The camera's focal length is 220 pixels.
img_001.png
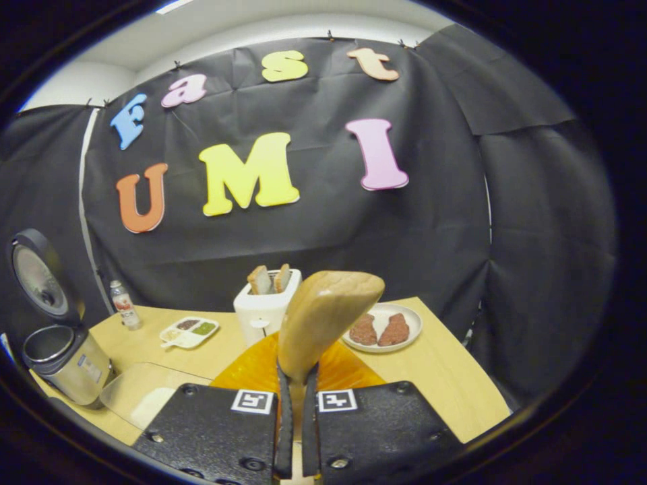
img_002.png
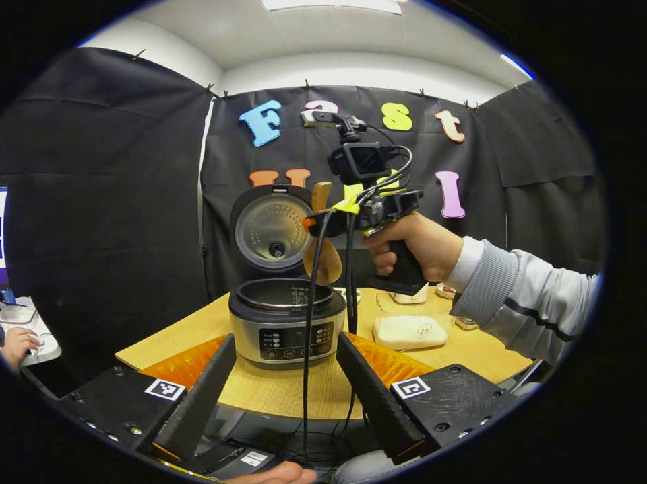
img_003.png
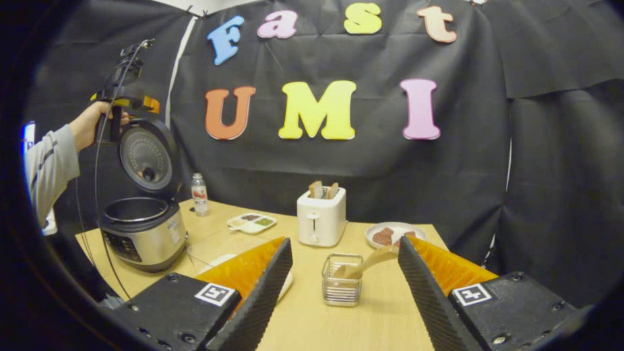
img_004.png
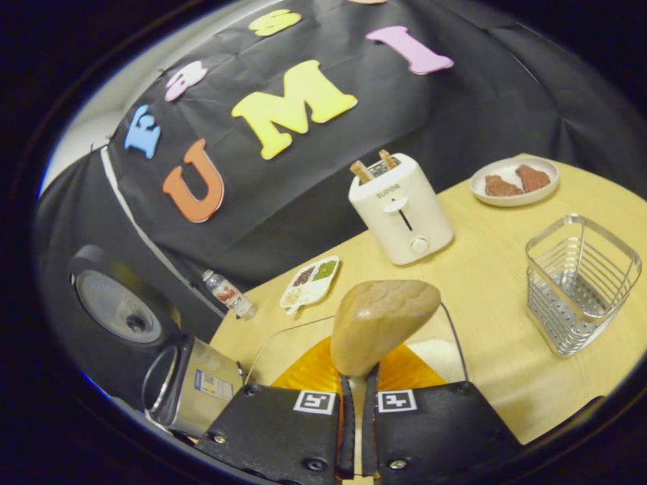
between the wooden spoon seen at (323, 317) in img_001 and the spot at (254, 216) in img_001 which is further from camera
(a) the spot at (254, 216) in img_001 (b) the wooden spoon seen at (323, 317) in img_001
(a)

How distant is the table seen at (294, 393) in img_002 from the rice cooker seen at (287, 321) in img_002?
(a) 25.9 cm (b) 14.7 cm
(b)

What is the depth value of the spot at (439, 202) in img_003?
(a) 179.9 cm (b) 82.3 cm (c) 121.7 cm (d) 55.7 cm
(b)

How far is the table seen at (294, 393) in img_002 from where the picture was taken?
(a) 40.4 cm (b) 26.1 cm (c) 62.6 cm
(b)

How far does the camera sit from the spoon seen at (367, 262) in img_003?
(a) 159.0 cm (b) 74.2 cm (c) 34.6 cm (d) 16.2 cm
(c)

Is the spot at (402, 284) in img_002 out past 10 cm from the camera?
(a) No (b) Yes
(b)

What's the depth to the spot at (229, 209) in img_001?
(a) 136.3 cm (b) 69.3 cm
(b)

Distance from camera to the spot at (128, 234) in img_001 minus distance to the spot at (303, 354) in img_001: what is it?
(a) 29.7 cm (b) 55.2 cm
(b)

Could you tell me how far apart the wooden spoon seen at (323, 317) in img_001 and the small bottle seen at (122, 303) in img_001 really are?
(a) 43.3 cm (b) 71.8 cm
(b)

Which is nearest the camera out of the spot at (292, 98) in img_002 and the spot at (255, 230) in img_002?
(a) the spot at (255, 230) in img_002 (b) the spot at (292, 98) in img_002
(a)

